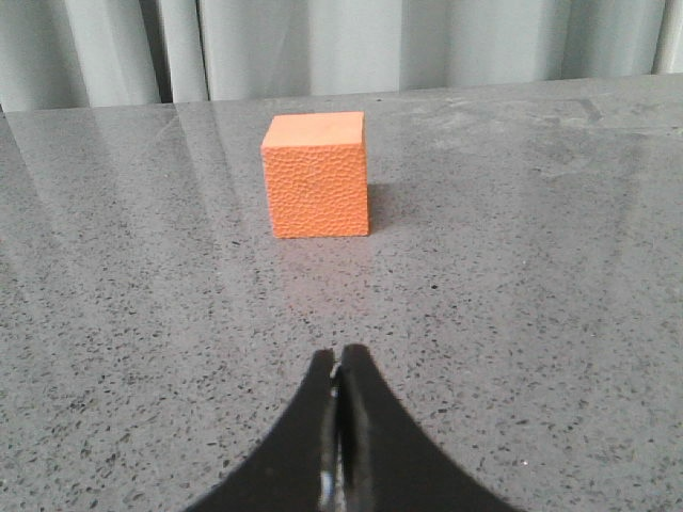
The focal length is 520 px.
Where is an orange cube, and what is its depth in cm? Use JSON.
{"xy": [316, 174], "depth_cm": 30.1}
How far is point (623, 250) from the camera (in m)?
0.29
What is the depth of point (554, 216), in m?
0.33
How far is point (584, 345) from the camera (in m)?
0.23
